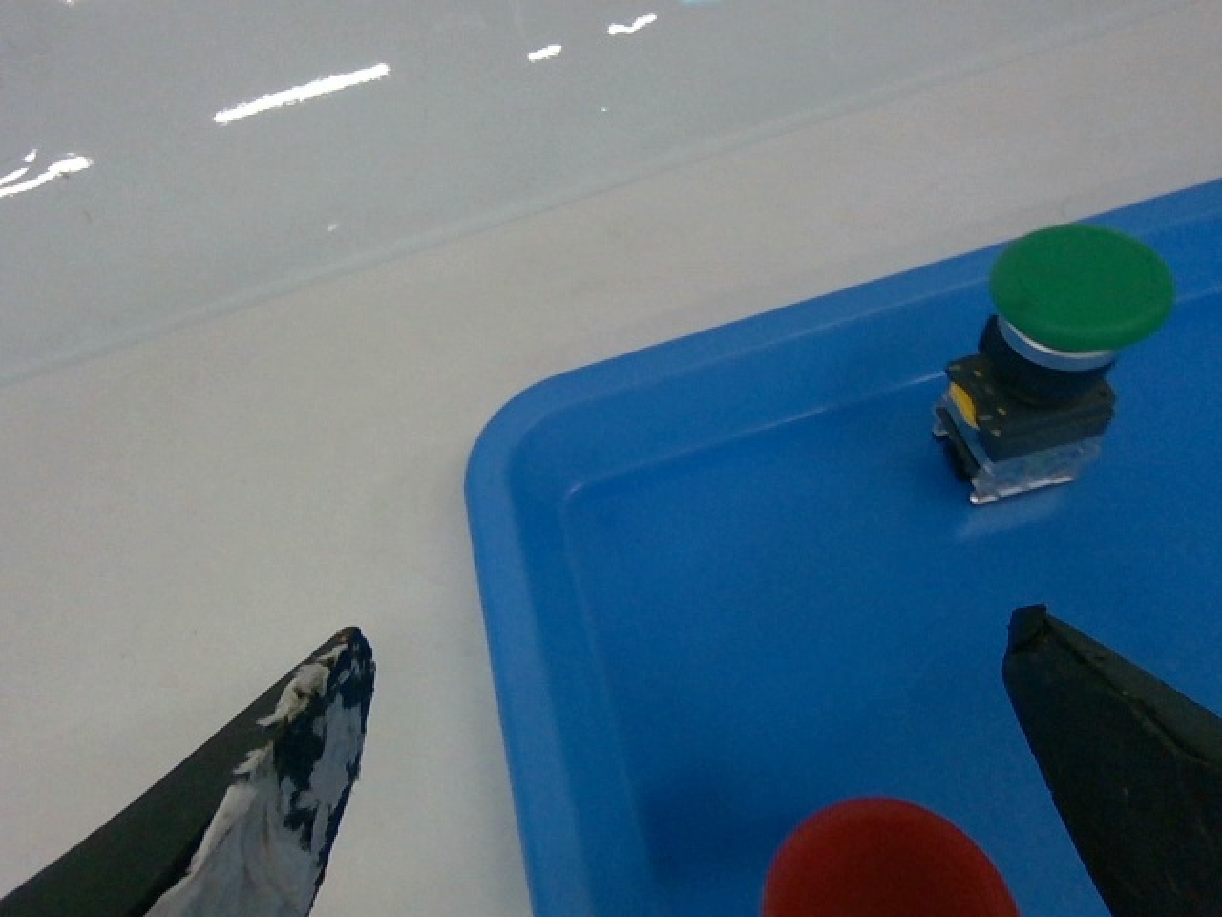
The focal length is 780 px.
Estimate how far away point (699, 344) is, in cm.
23.7
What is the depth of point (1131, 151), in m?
0.30
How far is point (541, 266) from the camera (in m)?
0.32
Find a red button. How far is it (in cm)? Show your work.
Location: (888, 864)
Opposite edges: (776, 856), (988, 856)
Apparent size = 988 - 776 = 212 px
Physical size: about 3.1 cm
Depth = focal length * physical size / apparent size = 780 * 3.1 / 212 = 11.4 cm
